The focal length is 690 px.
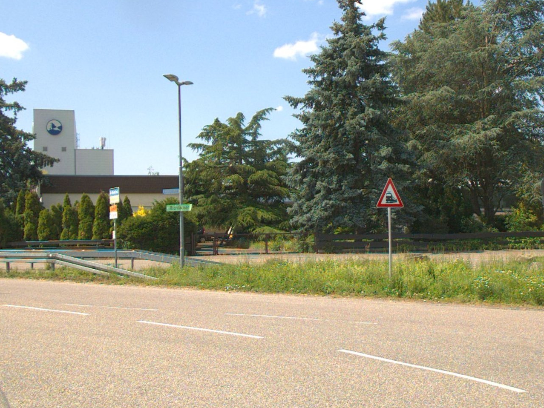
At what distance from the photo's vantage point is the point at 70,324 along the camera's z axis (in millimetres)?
11656

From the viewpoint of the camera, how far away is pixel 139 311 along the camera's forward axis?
1388cm

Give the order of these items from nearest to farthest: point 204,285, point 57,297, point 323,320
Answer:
point 323,320 < point 57,297 < point 204,285

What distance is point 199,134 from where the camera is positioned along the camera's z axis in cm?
6027

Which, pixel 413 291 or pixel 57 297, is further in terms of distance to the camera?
pixel 57 297

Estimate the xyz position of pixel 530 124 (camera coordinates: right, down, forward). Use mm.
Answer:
(16699, -4878, 43576)

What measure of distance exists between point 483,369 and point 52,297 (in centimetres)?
1239

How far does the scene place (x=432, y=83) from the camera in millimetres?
44537

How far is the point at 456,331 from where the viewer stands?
10.6 m

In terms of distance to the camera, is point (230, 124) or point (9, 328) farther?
point (230, 124)

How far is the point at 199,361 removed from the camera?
316 inches

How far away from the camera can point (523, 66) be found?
43.4m

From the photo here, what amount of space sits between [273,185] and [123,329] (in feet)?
162

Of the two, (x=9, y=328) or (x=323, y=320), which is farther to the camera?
(x=323, y=320)

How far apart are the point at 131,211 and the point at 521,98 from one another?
2318 cm

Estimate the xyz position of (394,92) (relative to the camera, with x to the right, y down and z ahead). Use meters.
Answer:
(6.94, -6.04, 38.64)

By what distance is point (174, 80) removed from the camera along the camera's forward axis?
2192 centimetres

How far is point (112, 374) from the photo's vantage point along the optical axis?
7.31m

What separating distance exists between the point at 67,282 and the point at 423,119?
28.7m

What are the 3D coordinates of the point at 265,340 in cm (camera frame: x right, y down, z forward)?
(-9, 185, 981)

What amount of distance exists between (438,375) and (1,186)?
36.2 m

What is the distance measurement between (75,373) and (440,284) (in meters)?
10.8

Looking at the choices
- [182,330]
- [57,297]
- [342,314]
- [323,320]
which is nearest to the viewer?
[182,330]
